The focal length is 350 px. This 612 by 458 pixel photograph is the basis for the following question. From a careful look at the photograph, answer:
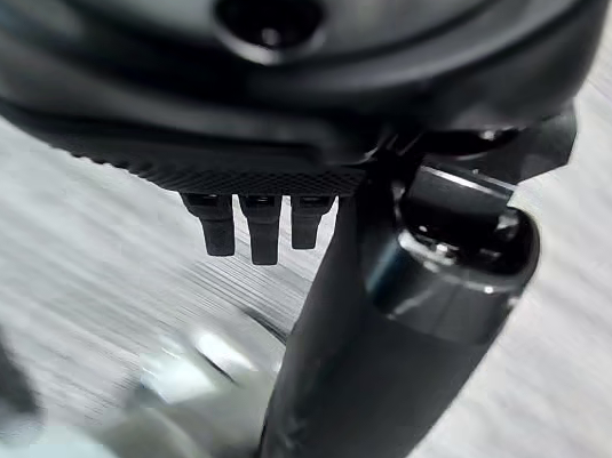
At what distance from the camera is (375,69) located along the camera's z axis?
0.061 m

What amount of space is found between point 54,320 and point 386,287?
1.968ft

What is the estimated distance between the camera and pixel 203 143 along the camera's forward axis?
2.73 inches

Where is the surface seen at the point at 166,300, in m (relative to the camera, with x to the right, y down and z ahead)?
(-0.216, 0.112, 0.526)

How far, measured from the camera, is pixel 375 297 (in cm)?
7.0

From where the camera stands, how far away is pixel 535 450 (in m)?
0.615

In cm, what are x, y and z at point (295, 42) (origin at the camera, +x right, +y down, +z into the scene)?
(-0.2, -3.1, 6.1)

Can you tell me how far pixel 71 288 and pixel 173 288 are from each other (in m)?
0.148

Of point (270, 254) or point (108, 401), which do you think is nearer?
point (270, 254)

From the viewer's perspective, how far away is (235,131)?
2.66 inches

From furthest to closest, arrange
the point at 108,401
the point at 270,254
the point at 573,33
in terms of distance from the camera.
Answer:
the point at 108,401 → the point at 270,254 → the point at 573,33

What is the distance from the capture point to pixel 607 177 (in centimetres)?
69.6

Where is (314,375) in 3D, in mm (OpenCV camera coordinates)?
(2, 39, 90)

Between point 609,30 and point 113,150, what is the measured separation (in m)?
0.972

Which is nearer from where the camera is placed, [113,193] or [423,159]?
[423,159]

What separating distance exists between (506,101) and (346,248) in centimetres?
4.1

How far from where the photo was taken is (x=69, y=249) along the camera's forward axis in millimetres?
515

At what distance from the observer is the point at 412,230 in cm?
7.1

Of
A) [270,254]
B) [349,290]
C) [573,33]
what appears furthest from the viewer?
[270,254]

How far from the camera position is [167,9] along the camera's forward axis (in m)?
0.057

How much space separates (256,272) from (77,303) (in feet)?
0.890

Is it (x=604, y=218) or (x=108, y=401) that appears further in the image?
(x=604, y=218)

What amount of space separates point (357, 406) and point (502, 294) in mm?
42
